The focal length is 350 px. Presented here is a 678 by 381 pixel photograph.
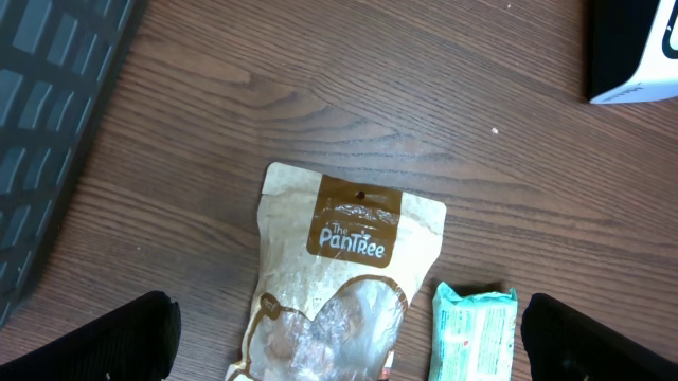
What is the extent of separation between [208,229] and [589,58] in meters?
0.378

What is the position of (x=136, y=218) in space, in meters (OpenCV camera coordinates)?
(-0.166, 0.022, 0.277)

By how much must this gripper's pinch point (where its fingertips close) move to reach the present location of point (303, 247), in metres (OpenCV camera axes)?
(-0.027, 0.009, 0.169)

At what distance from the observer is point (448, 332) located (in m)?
0.291

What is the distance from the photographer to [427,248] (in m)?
0.290

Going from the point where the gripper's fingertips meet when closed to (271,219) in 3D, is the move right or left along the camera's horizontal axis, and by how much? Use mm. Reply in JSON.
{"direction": "left", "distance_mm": 53}

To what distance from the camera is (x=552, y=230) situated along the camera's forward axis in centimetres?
32.5

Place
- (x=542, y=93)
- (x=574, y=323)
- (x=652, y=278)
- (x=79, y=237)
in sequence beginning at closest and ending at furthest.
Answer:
(x=574, y=323), (x=79, y=237), (x=542, y=93), (x=652, y=278)

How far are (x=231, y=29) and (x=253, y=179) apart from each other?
0.123 meters

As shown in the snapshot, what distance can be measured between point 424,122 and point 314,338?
202 mm

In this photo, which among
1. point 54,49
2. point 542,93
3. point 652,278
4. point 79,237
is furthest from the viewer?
point 652,278

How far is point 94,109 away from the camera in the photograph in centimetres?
24.9

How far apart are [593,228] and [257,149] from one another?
0.326 meters

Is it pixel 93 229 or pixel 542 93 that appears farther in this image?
pixel 542 93

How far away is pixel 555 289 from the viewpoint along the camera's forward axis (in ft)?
1.083

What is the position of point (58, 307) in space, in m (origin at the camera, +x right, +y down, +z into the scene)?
(-0.227, 0.094, 0.274)

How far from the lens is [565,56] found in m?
0.316

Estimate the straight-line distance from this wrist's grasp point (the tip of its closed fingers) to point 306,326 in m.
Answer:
0.187

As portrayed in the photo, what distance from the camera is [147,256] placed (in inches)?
11.03

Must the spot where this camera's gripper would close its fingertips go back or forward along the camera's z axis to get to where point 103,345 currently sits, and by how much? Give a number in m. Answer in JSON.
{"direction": "back", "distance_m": 0.027}

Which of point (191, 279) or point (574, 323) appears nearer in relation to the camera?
point (574, 323)

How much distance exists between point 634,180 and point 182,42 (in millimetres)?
432

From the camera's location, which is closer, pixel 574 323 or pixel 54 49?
pixel 574 323

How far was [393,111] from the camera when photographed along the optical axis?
0.298 metres

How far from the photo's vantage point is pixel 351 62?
0.953ft

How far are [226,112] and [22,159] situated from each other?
133 millimetres

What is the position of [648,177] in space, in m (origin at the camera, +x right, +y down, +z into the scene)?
(0.304, -0.014, 0.335)
